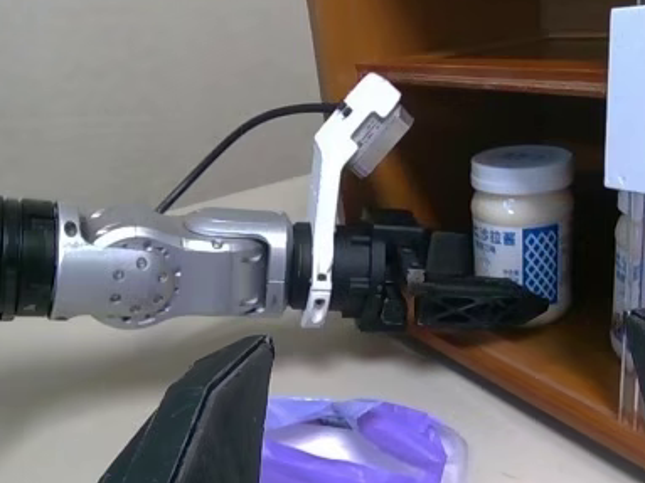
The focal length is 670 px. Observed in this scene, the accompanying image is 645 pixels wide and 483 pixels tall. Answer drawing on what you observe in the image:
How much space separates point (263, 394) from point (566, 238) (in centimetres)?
26.9

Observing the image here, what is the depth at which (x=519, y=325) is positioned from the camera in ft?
1.12

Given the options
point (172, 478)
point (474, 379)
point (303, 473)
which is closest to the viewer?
point (172, 478)

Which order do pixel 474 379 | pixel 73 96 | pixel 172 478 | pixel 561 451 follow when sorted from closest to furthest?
pixel 172 478
pixel 561 451
pixel 474 379
pixel 73 96

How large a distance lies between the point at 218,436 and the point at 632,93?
0.17 metres

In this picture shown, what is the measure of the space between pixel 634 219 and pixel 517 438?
0.380 feet

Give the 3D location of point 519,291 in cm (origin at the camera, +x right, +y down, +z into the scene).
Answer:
(9.9, 2.6, 32.8)

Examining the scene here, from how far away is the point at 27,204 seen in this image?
30.1 cm

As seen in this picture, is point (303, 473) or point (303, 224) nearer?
point (303, 473)

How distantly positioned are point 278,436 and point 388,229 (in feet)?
0.45

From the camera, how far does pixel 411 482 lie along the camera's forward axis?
0.644ft

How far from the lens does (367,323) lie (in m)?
0.34

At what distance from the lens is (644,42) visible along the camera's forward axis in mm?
194

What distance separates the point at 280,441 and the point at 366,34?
0.25m

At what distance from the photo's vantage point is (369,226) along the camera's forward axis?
335 mm

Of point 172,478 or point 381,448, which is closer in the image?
point 172,478

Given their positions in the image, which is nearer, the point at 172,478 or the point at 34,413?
the point at 172,478

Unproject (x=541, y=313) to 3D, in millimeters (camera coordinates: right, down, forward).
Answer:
(114, 38, 338)

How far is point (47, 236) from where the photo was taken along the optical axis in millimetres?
291

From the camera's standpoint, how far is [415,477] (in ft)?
0.65

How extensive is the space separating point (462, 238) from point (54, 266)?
0.19 m

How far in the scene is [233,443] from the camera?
0.288ft

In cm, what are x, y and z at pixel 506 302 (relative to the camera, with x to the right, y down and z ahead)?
(9.2, 3.0, 32.5)
